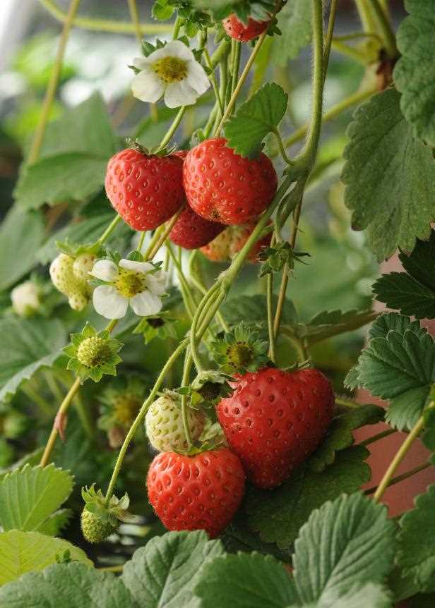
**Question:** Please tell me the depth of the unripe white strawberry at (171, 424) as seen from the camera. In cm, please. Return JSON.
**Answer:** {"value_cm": 36.1}

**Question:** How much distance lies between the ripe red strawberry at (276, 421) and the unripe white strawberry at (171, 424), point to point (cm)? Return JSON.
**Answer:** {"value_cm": 3.2}

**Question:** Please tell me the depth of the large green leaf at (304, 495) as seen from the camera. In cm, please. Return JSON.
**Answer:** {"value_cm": 36.4}

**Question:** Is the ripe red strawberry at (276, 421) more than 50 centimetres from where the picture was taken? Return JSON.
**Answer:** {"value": false}

